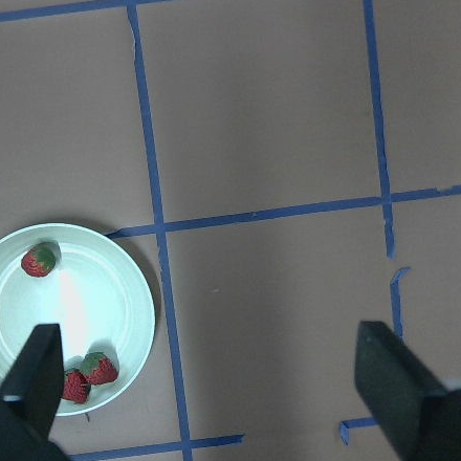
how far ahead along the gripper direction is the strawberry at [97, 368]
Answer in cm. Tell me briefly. 29.8 cm forward.
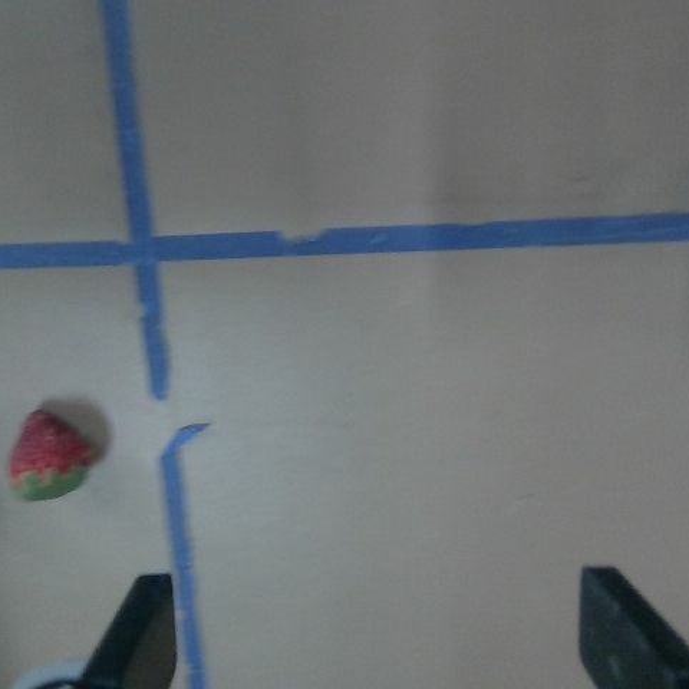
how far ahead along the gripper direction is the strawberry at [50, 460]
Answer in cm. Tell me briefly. 10.3 cm forward.
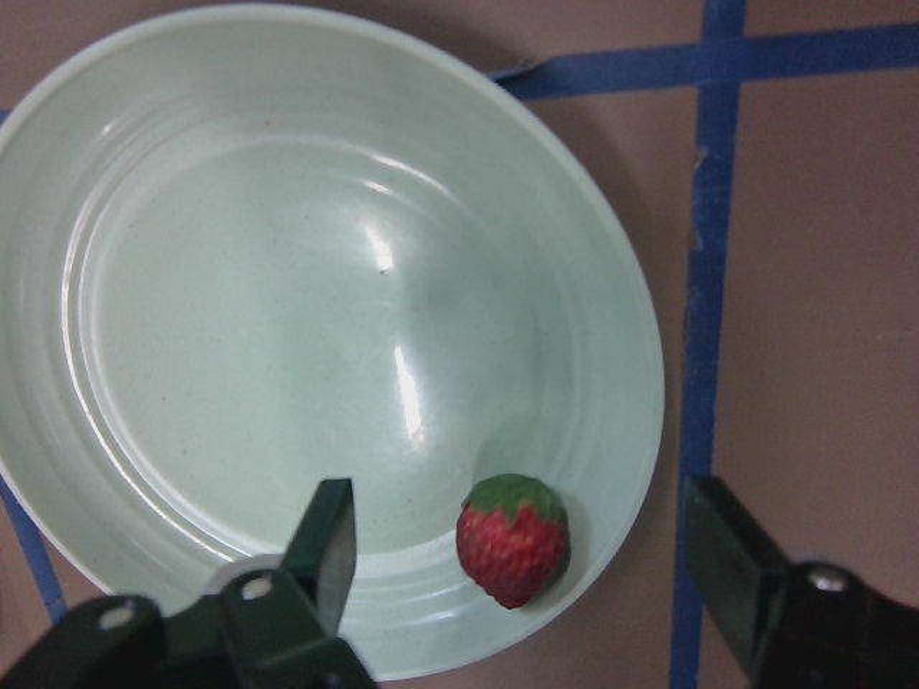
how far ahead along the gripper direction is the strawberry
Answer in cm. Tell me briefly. 2.6 cm forward.
